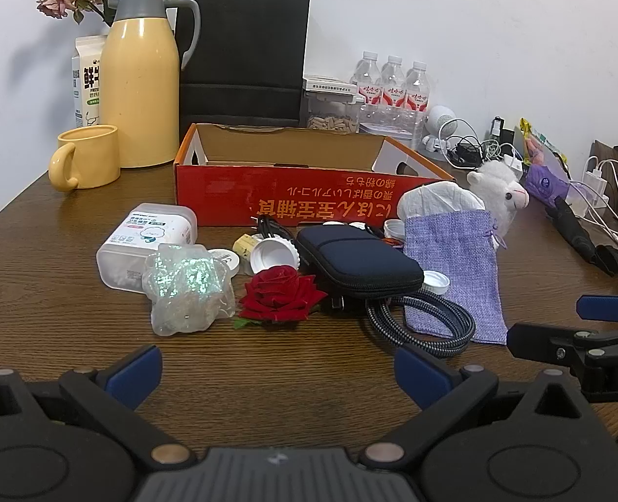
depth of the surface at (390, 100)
77 centimeters.

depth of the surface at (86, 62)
49 centimeters.

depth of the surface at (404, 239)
36 centimeters.

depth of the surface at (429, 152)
85 centimeters.

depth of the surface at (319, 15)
69 centimeters.

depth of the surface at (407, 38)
75 centimeters.

